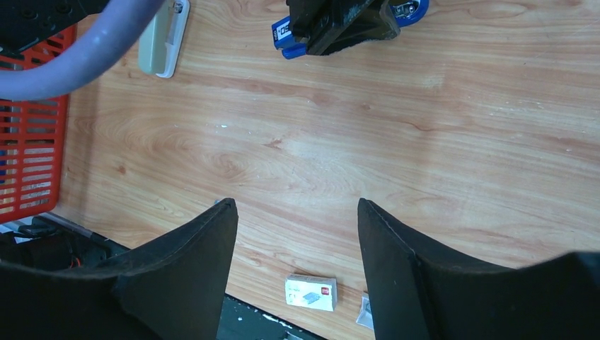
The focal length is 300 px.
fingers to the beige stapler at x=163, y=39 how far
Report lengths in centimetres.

33.1 centimeters

